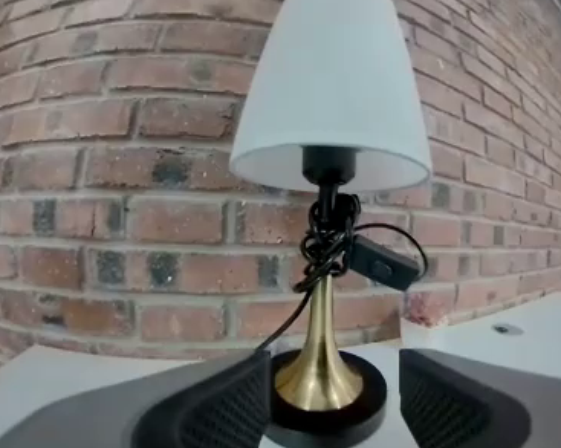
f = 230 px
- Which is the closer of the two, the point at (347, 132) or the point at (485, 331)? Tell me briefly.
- The point at (347, 132) is closest.
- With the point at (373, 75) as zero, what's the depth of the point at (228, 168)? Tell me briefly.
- That's about 6.2 inches.
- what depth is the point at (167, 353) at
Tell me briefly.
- The camera is 10.3 inches from the point at (167, 353).
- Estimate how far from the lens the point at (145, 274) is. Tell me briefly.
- Maybe 10.3 inches.
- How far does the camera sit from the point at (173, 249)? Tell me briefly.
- Looks like 10.4 inches.
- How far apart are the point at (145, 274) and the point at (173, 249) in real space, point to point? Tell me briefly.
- Roughly 1.8 inches.
